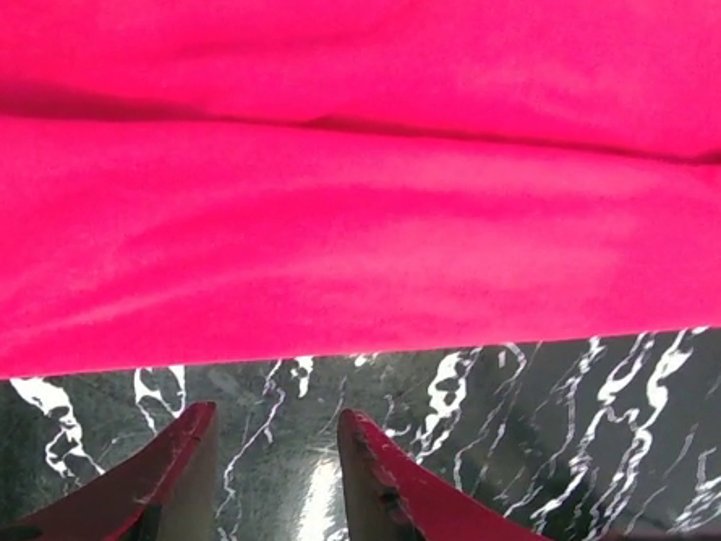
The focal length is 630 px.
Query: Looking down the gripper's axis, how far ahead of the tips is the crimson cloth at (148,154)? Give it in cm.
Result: 11.9 centimetres.
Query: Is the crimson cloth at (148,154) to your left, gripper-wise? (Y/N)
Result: Y.
